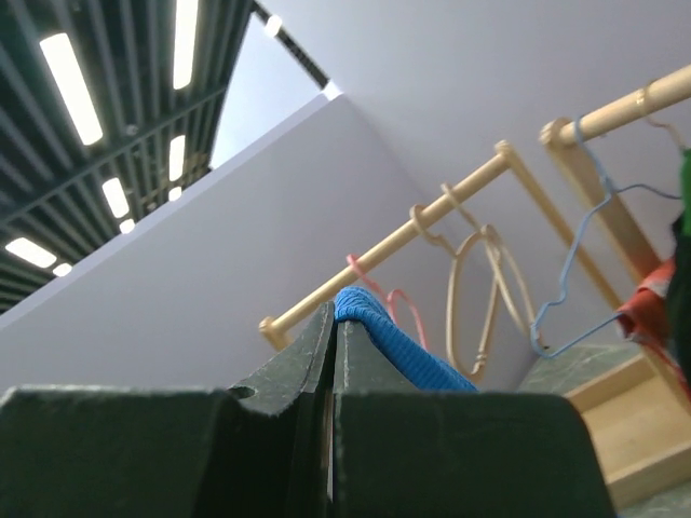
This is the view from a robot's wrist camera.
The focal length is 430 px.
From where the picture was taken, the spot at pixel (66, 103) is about 3.31 m away.
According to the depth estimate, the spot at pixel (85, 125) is 3.54 m from the camera.
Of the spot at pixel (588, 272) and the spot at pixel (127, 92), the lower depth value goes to the spot at pixel (588, 272).
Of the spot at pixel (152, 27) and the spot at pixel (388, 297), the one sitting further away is the spot at pixel (152, 27).
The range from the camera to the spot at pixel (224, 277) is 0.90 m.
